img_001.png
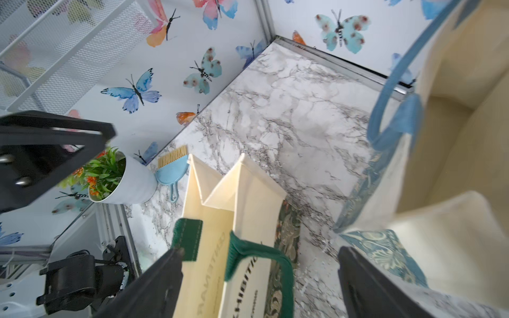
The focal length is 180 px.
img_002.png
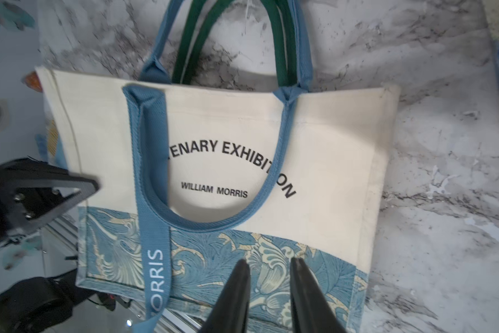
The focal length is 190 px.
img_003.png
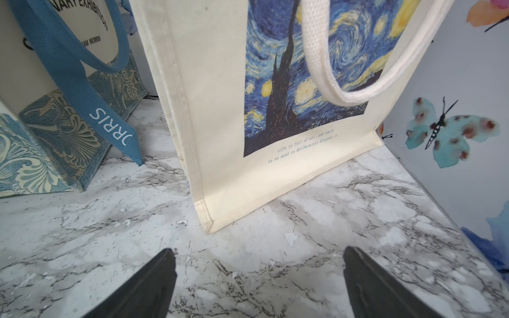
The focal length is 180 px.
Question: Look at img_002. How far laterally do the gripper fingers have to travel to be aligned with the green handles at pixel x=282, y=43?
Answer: 0.016m to the right

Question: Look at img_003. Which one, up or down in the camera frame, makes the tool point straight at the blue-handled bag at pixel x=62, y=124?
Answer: Up

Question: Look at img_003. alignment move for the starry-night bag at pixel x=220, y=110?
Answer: 0.030m to the left, then 0.056m up

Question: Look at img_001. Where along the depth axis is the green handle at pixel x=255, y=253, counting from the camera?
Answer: 0.170m

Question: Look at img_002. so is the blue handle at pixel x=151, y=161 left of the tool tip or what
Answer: Yep

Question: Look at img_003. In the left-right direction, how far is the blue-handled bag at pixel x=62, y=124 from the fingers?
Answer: 0.253m to the left

